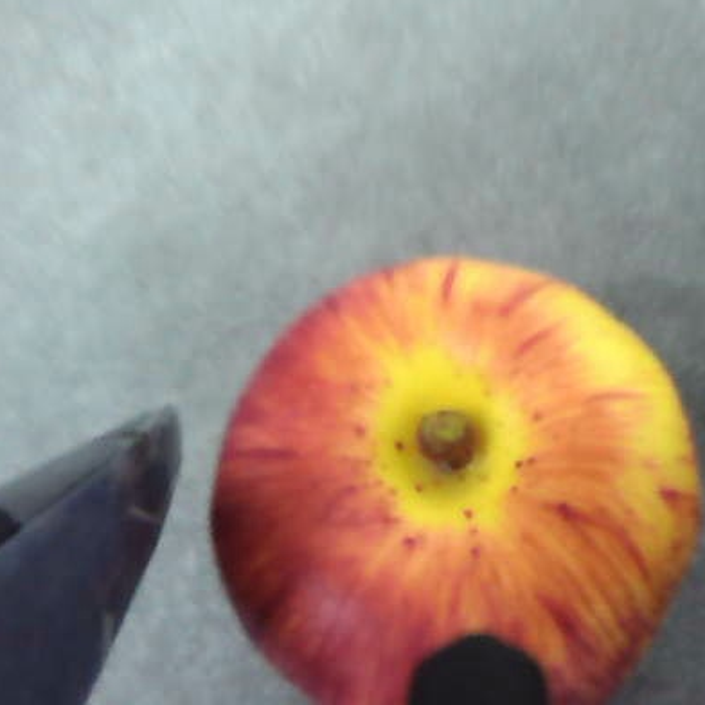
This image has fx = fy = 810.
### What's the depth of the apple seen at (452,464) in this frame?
10.4 cm

